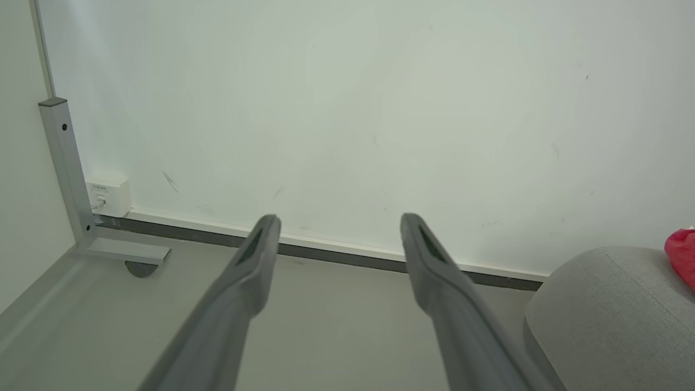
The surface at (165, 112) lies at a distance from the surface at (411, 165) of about 0.57m.
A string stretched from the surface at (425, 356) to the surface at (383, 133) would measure 0.50m.
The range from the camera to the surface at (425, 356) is 0.66m.
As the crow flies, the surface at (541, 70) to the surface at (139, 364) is 0.96m.
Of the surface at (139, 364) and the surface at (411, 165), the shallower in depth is the surface at (139, 364).
